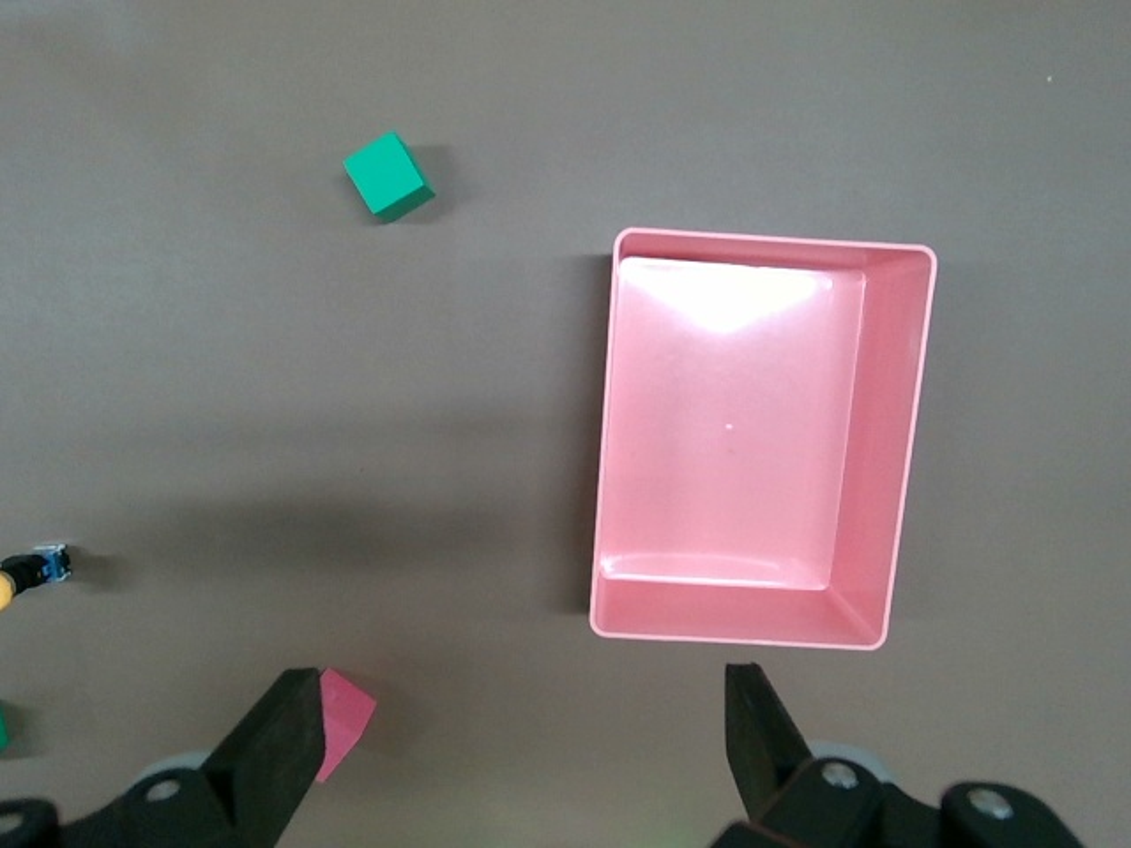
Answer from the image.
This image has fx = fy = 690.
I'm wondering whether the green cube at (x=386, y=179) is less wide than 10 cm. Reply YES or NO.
YES
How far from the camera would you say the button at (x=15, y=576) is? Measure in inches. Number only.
23.0
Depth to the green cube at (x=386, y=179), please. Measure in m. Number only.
0.544
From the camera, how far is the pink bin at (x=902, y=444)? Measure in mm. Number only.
541
